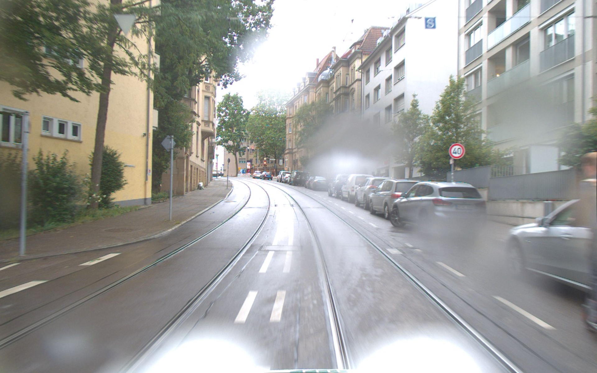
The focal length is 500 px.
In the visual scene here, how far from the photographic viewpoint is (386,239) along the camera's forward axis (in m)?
13.4

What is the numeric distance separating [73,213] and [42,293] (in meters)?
10.4

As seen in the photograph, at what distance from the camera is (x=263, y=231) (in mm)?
15040

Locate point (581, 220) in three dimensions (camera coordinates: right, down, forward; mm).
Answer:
(2849, 365, 5139)

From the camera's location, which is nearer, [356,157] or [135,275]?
[135,275]

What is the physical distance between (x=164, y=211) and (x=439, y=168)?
15.6 m

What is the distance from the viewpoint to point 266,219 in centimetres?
1948

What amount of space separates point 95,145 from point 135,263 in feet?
46.8

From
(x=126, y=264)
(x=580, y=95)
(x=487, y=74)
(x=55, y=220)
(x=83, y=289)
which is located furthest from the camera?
(x=487, y=74)

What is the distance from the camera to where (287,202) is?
102ft

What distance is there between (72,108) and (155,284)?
15.7 m

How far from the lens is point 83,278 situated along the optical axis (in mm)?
7973

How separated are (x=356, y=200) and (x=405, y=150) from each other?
734 centimetres

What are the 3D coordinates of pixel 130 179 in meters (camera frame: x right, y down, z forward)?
(-8.37, -0.18, 24.36)

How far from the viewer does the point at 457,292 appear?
7238 mm

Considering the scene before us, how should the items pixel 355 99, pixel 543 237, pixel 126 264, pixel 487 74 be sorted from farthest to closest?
1. pixel 355 99
2. pixel 487 74
3. pixel 126 264
4. pixel 543 237

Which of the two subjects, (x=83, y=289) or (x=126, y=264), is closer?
(x=83, y=289)

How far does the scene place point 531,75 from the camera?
25.8 metres

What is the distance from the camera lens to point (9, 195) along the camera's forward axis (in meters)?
13.7

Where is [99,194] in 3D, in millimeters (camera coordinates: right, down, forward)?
(-7820, 406, 19288)

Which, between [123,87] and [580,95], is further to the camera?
[123,87]

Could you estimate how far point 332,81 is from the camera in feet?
261

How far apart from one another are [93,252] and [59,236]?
103 inches
